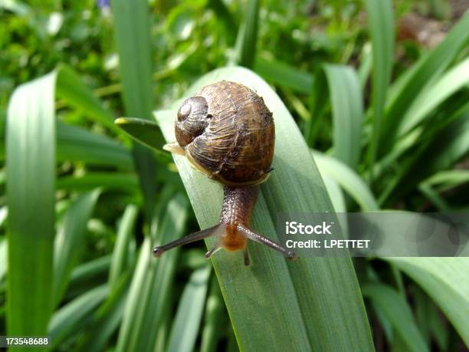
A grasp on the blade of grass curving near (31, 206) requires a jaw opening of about 1.6 centimetres.
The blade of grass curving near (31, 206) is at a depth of 19.7 centimetres.
